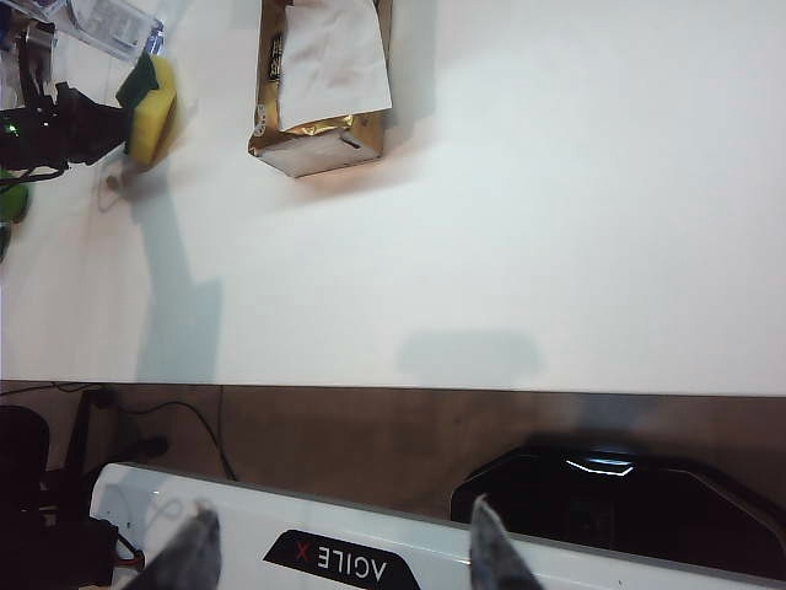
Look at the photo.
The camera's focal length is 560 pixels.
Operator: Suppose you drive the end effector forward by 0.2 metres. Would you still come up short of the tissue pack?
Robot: Yep.
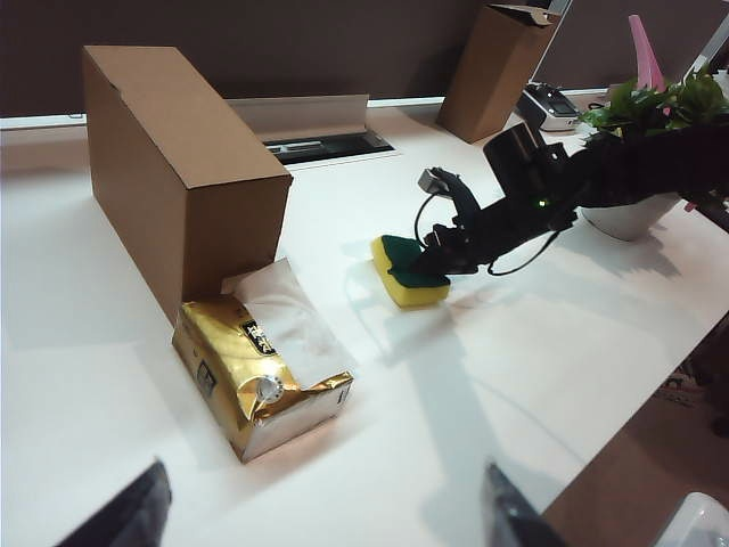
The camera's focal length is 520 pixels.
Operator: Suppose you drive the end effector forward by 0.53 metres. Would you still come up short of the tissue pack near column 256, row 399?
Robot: Nope.
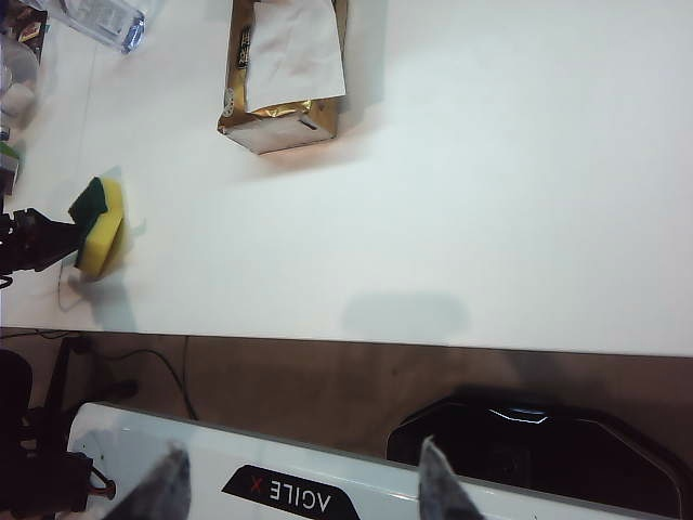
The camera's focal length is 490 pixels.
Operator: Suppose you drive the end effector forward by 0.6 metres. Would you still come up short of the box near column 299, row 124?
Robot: Nope.
